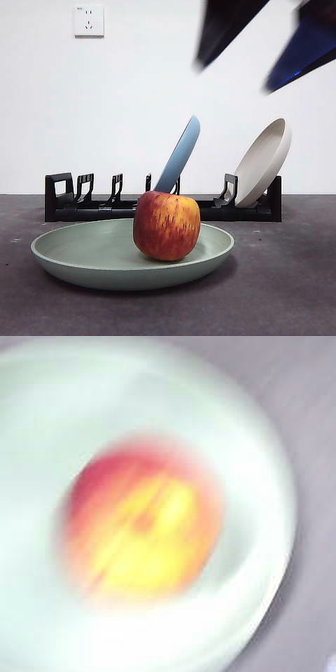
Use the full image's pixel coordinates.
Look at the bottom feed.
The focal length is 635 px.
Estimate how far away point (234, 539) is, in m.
0.327
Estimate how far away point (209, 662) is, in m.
0.306
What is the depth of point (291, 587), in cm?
31.9
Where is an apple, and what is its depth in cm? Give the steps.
Location: (146, 518)
Edge pixels: (105, 600), (172, 452)
Span in the image = sqrt((172 - 105)**2 + (600 - 452)**2) = 162 px
Real span ~ 7.0 cm
Depth = focal length * real span / span in the image = 635 * 7.0 / 162 = 27.4 cm
